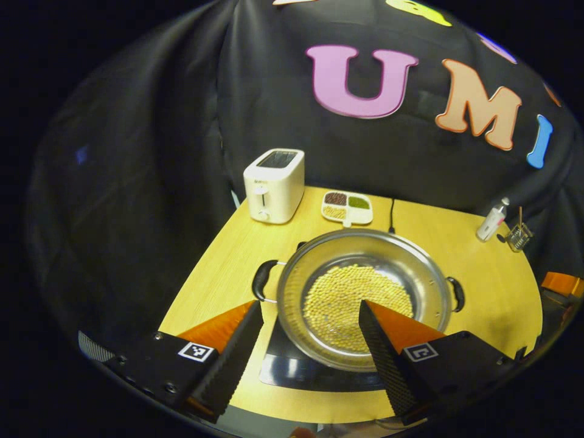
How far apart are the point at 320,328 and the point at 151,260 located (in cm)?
60.7

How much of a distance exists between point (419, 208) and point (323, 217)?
36.3 cm

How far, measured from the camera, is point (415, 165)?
0.496m

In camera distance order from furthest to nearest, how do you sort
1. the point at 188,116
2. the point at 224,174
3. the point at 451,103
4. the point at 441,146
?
the point at 224,174 > the point at 188,116 > the point at 441,146 > the point at 451,103

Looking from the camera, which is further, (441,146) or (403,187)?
(403,187)

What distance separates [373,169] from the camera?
0.565m

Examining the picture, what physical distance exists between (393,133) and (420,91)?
0.593 ft

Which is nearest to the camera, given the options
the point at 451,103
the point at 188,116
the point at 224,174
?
the point at 451,103

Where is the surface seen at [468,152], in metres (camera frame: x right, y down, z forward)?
(0.548, -0.247, 0.387)

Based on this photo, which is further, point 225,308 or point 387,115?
point 387,115

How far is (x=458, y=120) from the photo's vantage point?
321 millimetres

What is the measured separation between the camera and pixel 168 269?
0.606m

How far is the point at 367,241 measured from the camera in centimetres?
32.4

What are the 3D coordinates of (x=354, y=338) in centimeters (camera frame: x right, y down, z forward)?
(8.9, 20.3, 22.8)

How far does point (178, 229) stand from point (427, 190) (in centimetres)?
89.4

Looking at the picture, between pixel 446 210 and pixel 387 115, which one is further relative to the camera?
pixel 446 210

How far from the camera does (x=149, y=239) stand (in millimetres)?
521

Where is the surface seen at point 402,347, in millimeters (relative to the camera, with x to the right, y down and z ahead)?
(51, 70, 62)

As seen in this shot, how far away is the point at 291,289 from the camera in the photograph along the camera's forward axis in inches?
10.62

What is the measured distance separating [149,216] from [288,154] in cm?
50.7

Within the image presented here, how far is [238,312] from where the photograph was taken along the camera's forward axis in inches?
4.50

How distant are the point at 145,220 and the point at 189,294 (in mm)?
346

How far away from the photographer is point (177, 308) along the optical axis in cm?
31.3
